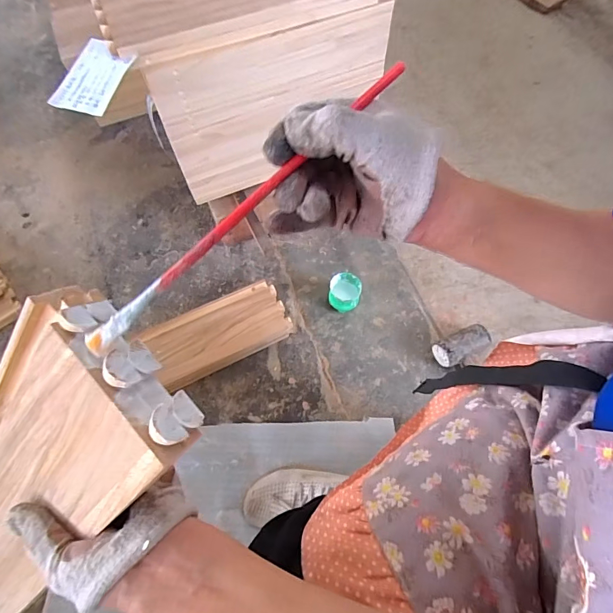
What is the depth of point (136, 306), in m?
0.22
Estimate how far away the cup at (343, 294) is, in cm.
77.6
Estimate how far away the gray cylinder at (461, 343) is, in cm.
73.9
